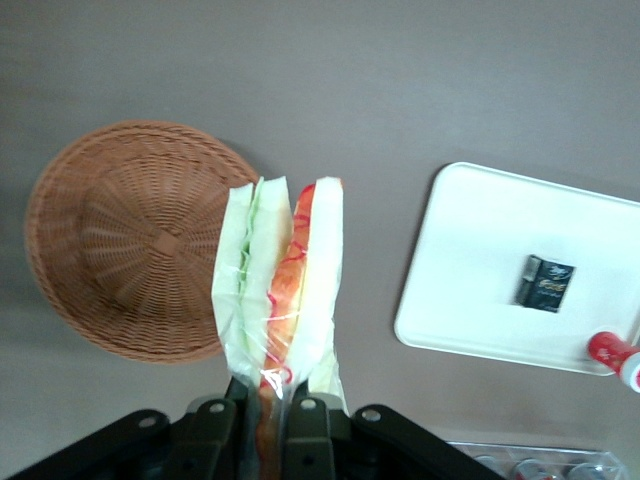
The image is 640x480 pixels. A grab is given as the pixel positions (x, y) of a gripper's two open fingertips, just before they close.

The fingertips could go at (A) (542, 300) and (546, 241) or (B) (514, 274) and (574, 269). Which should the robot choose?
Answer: B

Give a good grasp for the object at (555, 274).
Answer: [[522, 309], [546, 252]]

